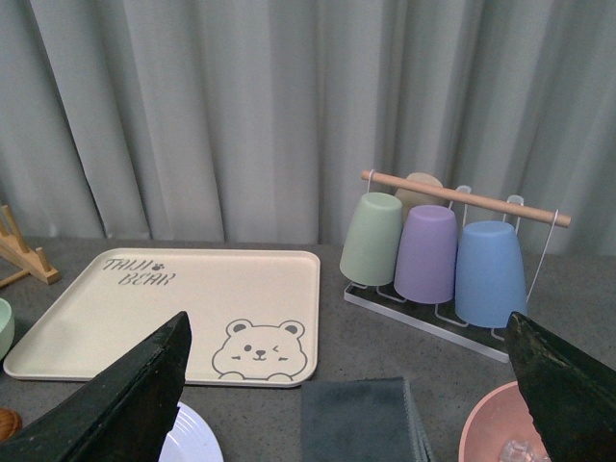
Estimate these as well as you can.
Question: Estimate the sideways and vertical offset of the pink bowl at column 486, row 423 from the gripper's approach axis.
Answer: 14.0 cm right, 22.5 cm down

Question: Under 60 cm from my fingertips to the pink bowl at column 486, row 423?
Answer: yes

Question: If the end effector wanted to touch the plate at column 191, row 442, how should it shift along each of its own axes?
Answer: 11.7 cm left, 27.1 cm down, 13.2 cm forward

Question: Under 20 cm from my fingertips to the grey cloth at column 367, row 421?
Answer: no

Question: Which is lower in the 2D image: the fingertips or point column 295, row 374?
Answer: point column 295, row 374

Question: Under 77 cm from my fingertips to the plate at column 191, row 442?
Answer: yes

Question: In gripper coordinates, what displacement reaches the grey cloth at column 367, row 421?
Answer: 5.1 cm right, 28.7 cm down, 16.5 cm forward

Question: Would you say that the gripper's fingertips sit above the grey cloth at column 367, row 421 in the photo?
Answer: yes

